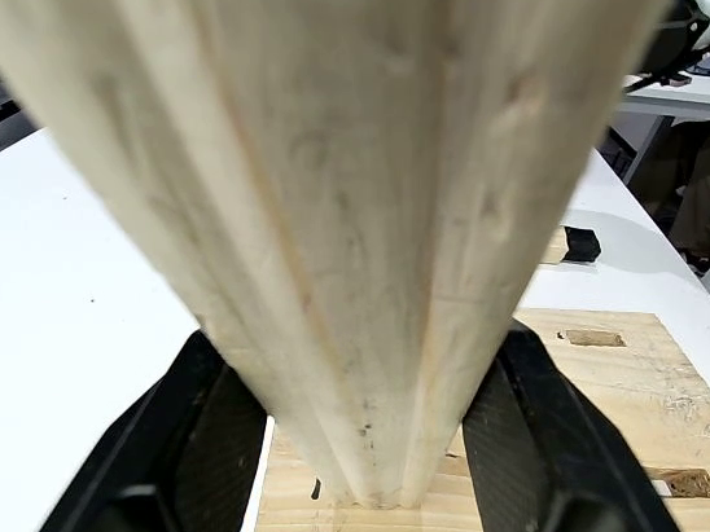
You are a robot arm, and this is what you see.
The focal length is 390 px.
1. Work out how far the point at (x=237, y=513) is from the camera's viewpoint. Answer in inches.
Around 2.7 inches.
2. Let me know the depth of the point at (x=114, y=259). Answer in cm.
Around 30.7 centimetres.
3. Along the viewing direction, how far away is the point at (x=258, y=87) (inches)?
Around 1.3 inches.
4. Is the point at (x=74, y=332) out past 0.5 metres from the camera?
No.
